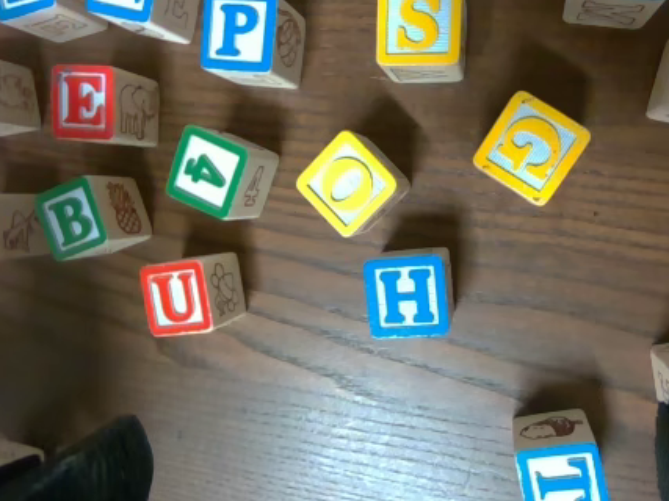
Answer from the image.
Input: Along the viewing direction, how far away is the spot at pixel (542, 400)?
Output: approx. 0.206m
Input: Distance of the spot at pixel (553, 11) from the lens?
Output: approx. 0.190m
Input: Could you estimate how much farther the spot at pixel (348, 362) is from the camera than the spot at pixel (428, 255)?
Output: approx. 0.046m
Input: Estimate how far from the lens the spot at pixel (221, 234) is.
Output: approx. 0.244m
